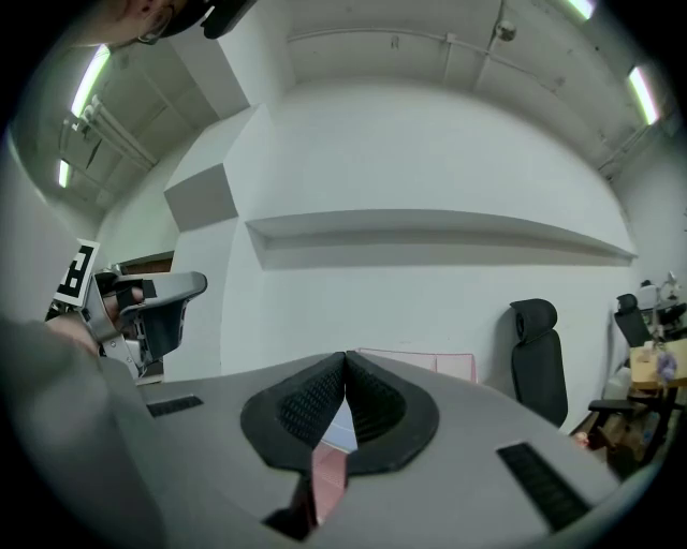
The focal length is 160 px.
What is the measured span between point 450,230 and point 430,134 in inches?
19.54

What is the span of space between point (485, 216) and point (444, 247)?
0.676 feet

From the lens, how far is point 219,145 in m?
0.458

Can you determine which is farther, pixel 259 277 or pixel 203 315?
pixel 259 277

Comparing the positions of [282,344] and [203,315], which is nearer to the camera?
[203,315]

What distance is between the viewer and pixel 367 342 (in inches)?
22.14

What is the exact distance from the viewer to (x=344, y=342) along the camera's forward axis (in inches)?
22.46

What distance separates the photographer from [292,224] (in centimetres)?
59.8

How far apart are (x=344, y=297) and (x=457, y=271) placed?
0.478 m

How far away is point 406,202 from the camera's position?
50.5 cm

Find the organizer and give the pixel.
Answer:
(429, 365)

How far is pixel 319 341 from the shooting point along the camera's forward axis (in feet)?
1.900

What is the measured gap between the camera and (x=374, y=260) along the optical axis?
634 millimetres

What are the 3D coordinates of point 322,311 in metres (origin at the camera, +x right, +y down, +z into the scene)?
(-0.085, 0.149, 0.604)

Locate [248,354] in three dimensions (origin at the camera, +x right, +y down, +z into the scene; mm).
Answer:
(-372, 318, 534)

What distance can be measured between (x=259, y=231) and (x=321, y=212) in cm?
30.6

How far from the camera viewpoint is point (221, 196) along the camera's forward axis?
478 millimetres

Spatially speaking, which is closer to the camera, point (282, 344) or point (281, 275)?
point (282, 344)
